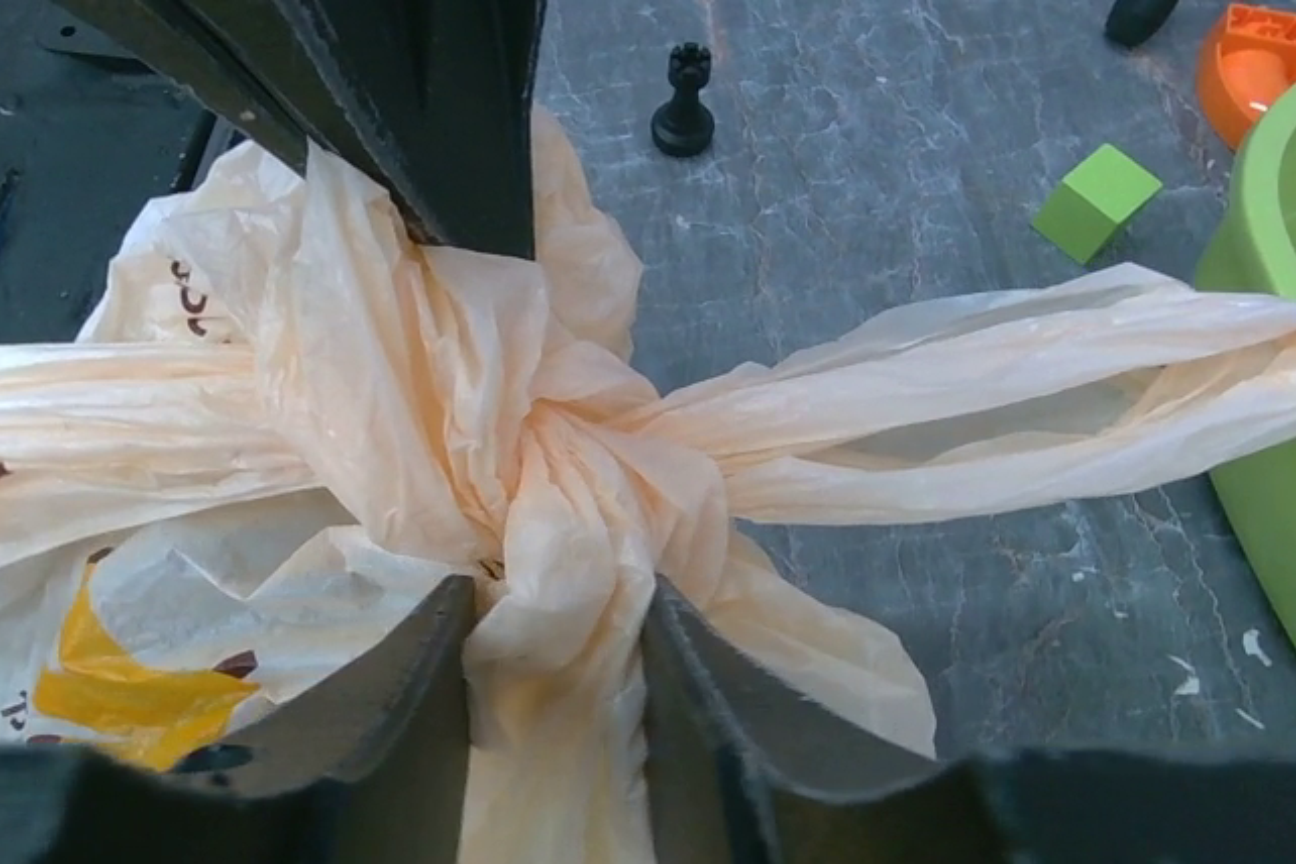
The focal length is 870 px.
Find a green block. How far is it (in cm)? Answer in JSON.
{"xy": [1109, 186], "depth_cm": 29.2}
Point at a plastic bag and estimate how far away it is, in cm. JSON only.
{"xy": [342, 414], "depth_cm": 13.0}
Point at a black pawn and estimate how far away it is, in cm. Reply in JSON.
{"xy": [681, 126], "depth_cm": 32.7}
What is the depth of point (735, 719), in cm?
8.2
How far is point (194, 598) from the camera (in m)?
0.161
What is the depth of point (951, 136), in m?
0.332
